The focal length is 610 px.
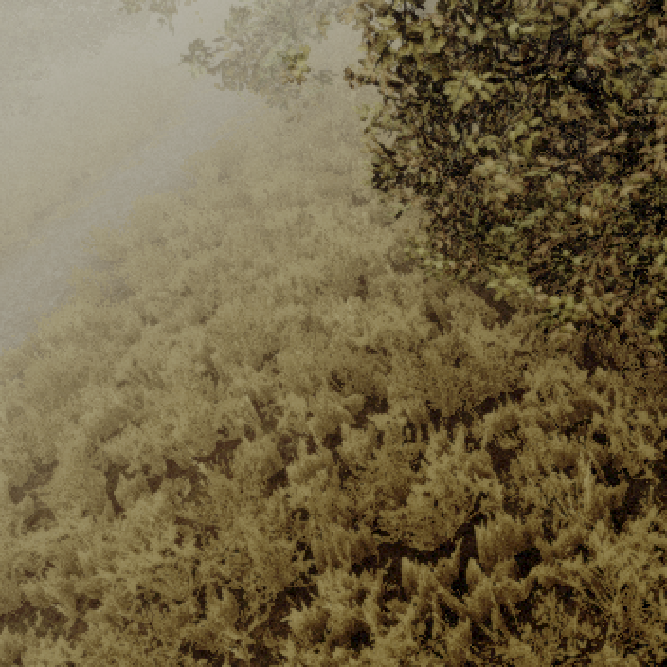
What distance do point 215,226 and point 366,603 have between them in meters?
6.81

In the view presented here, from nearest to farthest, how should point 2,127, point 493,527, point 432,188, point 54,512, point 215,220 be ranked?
point 432,188
point 493,527
point 54,512
point 215,220
point 2,127

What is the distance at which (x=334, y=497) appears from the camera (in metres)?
4.76

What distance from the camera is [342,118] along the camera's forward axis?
10.9 m

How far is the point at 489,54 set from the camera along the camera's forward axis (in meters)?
2.99

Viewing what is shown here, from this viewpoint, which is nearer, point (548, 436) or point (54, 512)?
point (548, 436)

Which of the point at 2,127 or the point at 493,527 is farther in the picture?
the point at 2,127

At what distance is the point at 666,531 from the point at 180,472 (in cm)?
414

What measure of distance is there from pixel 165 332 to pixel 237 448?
2.36 m

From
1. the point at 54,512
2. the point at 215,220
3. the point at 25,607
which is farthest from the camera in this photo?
the point at 215,220

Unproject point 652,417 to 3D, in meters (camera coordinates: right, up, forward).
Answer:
(2.15, -0.56, 3.91)

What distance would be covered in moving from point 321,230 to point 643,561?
551cm

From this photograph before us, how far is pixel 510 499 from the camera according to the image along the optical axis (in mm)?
4427

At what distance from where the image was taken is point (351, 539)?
175 inches

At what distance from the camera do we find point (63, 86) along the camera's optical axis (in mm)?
24949

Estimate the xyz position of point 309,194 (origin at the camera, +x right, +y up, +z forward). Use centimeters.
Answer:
(-33, 216, 923)

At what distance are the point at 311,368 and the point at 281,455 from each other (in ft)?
2.79

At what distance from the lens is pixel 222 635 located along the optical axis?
4505 mm

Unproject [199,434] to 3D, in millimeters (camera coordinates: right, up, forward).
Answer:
(-1185, -895, 5941)

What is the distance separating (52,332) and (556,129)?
6725mm

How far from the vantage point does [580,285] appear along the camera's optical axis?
3515 mm

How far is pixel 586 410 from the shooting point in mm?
4597

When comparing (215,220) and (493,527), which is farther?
(215,220)
